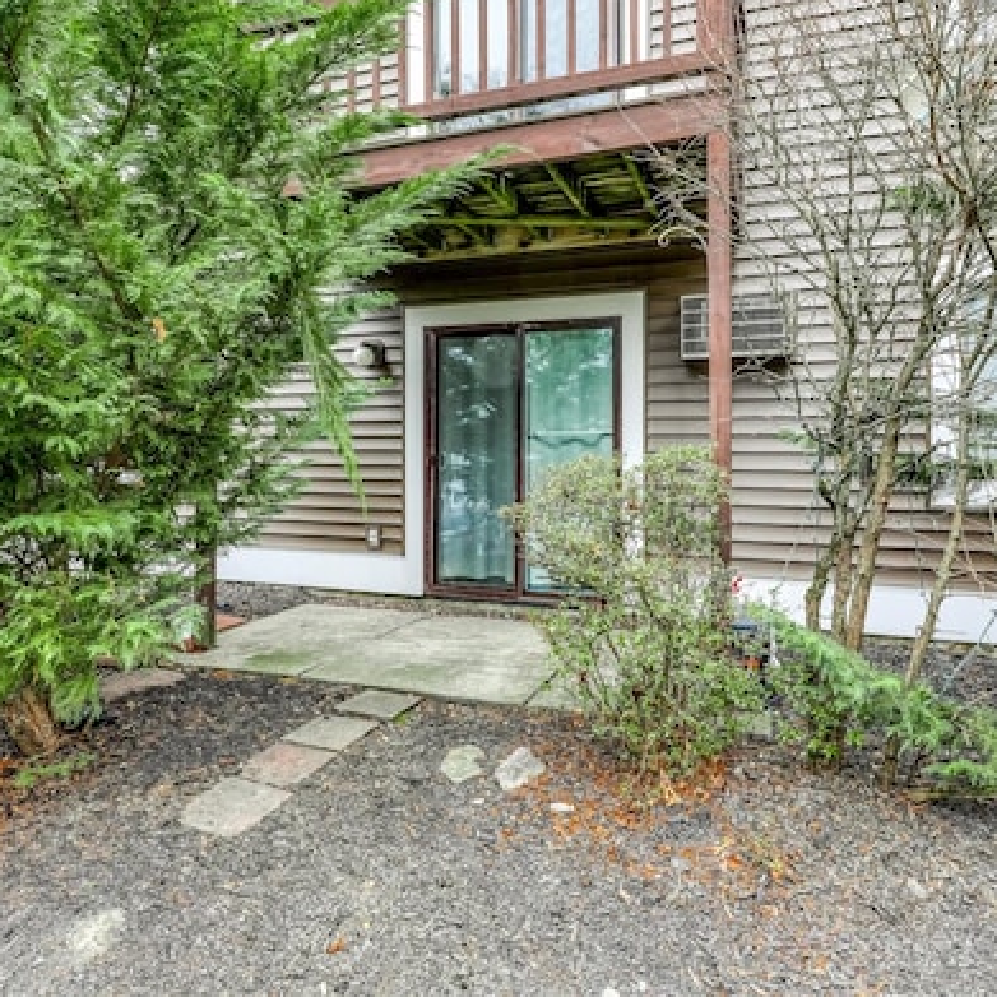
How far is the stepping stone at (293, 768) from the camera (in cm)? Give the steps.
Opposite edges: (240, 774), (334, 753)
Actual span ≈ 34.9 cm
Span in pixels = √((334 - 240)² + (774 - 753)²) = 96 px
Focal length ≈ 750 px
Depth = focal length × actual span / span in pixels = 750 × 34.9 / 96 = 272.7 cm
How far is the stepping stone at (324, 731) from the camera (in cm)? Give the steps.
Opposite edges: (282, 739), (377, 722)
Actual span ≈ 38.2 cm
Span in pixels = √((377 - 282)² + (739 - 722)²) = 97 px
Depth = focal length × actual span / span in pixels = 750 × 38.2 / 97 = 295.4 cm
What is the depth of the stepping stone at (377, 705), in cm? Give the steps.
Opposite edges: (335, 710), (419, 696)
Actual span ≈ 36.5 cm
Span in pixels = √((419 - 335)² + (710 - 696)²) = 85 px
Depth = focal length × actual span / span in pixels = 750 × 36.5 / 85 = 322.1 cm
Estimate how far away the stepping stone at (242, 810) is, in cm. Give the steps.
Opposite edges: (180, 821), (290, 795)
Actual span ≈ 36.8 cm
Span in pixels = √((290 - 180)² + (821 - 795)²) = 113 px
Depth = focal length × actual span / span in pixels = 750 × 36.8 / 113 = 244.2 cm
